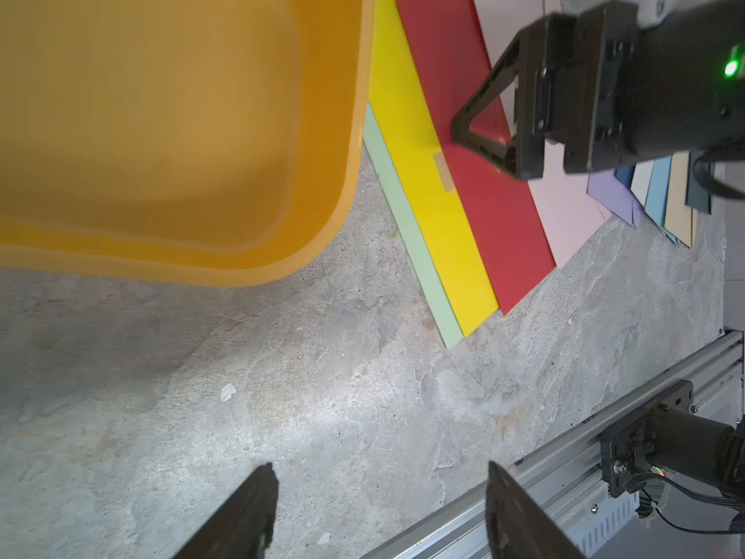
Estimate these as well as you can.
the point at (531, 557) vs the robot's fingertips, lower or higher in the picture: lower
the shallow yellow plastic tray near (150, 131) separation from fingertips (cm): 17.1
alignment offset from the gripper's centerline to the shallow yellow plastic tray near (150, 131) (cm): left by 10.8, up by 8.5
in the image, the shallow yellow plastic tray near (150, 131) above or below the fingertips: above
